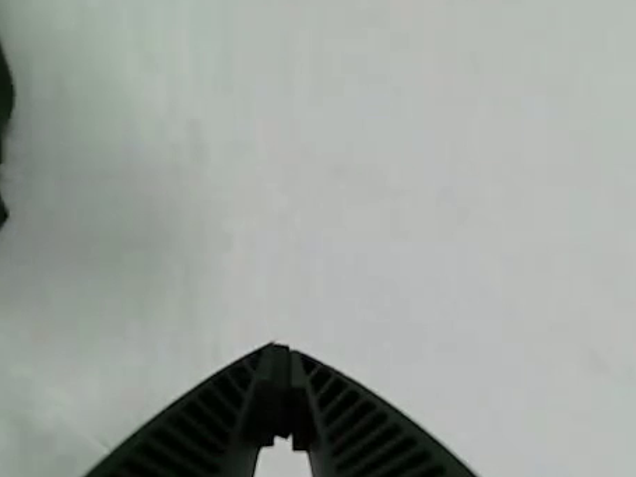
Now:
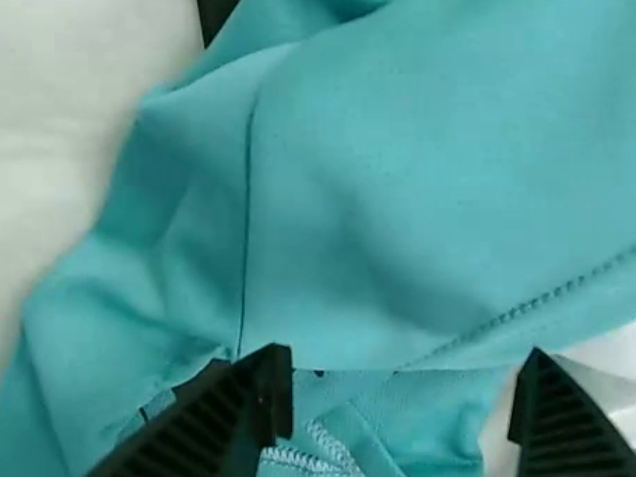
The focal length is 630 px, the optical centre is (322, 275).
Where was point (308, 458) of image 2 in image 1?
out of view
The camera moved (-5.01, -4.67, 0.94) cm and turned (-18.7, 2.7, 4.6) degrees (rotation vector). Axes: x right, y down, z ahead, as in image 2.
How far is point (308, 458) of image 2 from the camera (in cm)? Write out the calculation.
Match in image 1: out of view, so can't triangulate
Depth ≈ 19.8 cm
